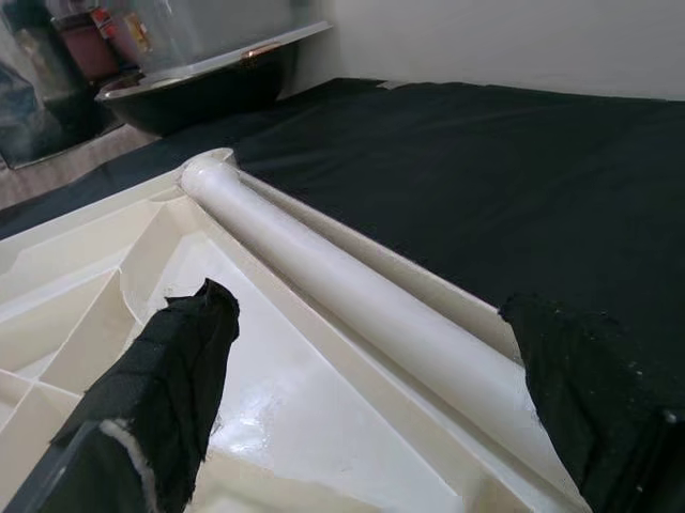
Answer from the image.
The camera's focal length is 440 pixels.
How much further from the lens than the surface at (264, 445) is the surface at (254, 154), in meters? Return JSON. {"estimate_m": 0.351}
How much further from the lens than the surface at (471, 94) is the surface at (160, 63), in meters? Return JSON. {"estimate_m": 0.174}
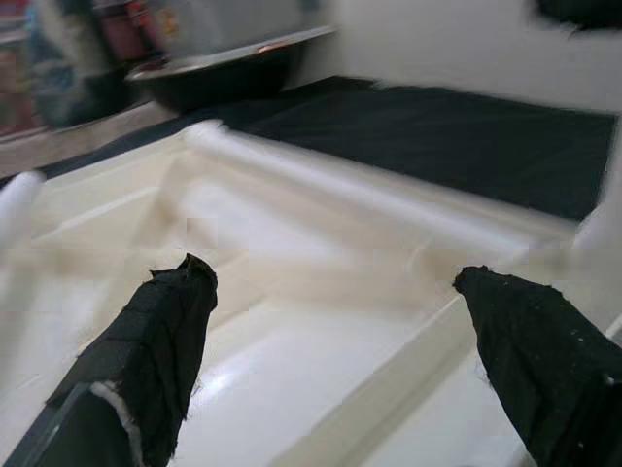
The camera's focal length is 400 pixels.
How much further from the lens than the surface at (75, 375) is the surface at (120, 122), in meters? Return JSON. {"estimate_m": 0.874}
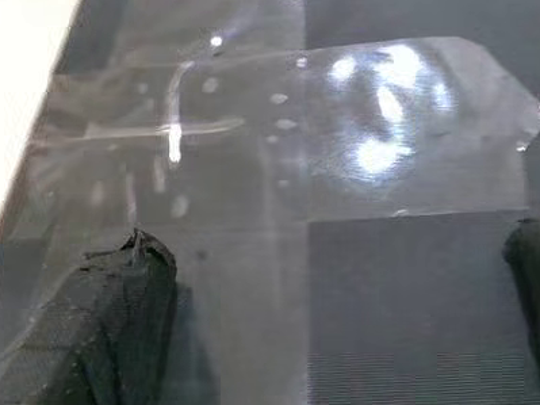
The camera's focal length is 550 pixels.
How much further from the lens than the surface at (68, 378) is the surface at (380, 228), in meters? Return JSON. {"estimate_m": 0.058}
